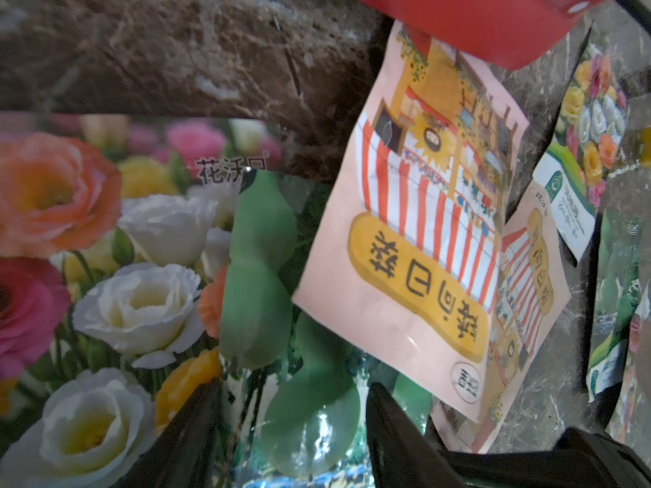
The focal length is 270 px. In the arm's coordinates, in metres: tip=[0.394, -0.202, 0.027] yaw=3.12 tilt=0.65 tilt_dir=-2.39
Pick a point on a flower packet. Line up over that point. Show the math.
Flower packet: at (399, 282)
Going straight down, the gripper lands at: (289, 398)
Offset right in the image ~ 0.036 m
Offset up in the image ~ 0.038 m
Image right, in the arm's axes = (cos(yaw), sin(yaw)) = (cos(3.12), sin(3.12)) = (-1.000, 0.022)
Image up, in the arm's axes = (-sin(yaw), cos(yaw)) = (-0.022, -1.000)
Move = offset right * image right + offset up * image up = 0.036 * (-1.000, 0.022) + 0.038 * (-0.022, -1.000) = (-0.037, -0.037) m
Goal = tip + move = (0.394, -0.202) + (-0.037, -0.037) = (0.357, -0.239) m
Distance to move = sqrt((-0.037)**2 + (-0.037)**2) = 0.052 m
Lined up before moving (within 0.02 m)? 0.052 >= 0.02, so no
